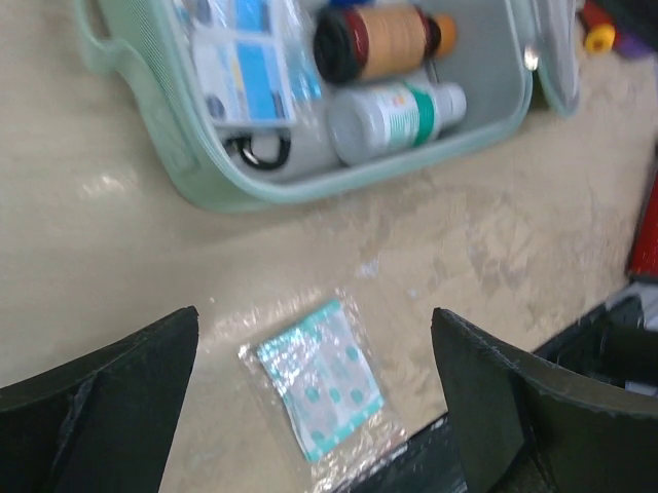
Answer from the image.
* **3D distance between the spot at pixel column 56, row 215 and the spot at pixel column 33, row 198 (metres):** 0.012
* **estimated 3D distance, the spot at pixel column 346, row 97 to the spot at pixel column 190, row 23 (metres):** 0.094
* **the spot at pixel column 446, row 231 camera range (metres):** 0.337
